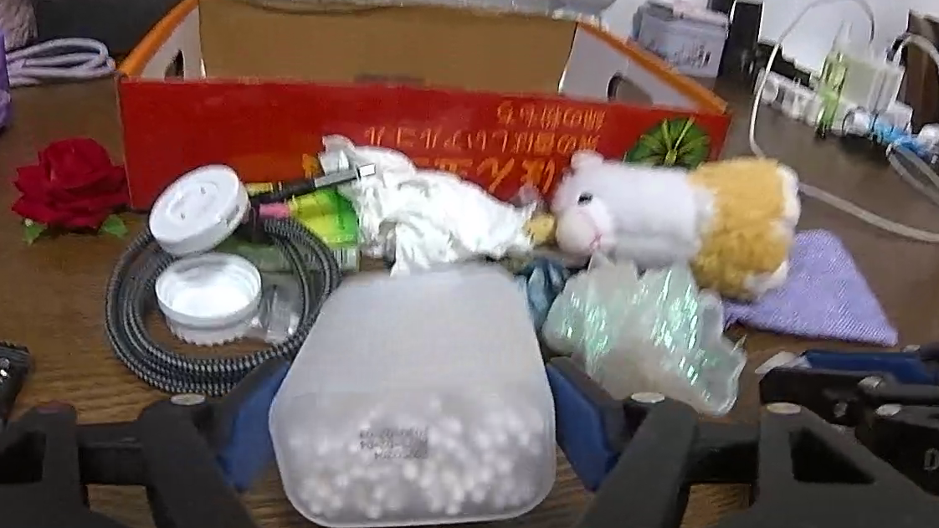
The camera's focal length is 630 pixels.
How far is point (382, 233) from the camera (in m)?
0.268
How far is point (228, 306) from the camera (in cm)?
21.5
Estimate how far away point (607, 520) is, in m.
0.065
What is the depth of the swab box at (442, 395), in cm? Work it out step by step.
Physical size ≈ 5.5 cm
Endpoints: (272, 405), (550, 389)
Size in pixels = √((550 - 272)² + (405 - 389)²) = 278 px
Depth = focal length × physical size / size in pixels = 630 × 5.5 / 278 = 12.5 cm
